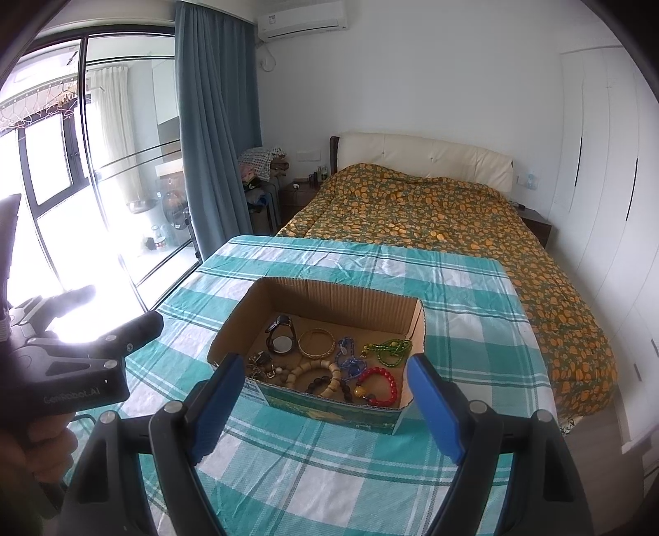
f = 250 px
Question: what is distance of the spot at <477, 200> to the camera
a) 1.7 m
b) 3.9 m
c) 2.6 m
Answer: a

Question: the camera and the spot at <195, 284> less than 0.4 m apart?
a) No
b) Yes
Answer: a

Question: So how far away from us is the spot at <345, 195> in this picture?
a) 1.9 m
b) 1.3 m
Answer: a

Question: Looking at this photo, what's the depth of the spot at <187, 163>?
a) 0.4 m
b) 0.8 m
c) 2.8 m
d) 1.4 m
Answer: d

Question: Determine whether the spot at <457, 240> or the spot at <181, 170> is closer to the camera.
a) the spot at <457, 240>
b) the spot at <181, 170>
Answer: a

